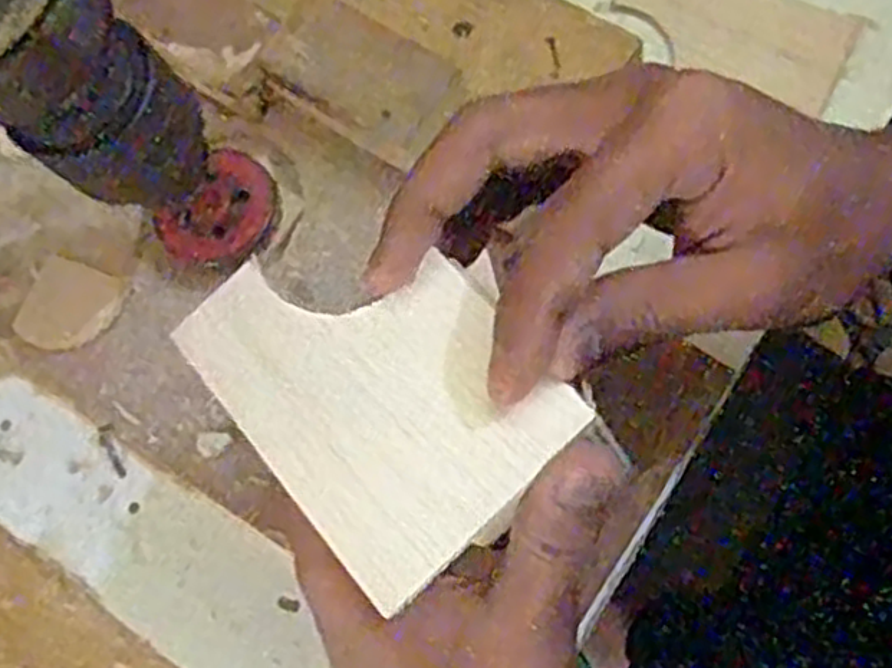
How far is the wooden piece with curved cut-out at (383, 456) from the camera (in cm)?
24.4
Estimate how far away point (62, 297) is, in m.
0.384
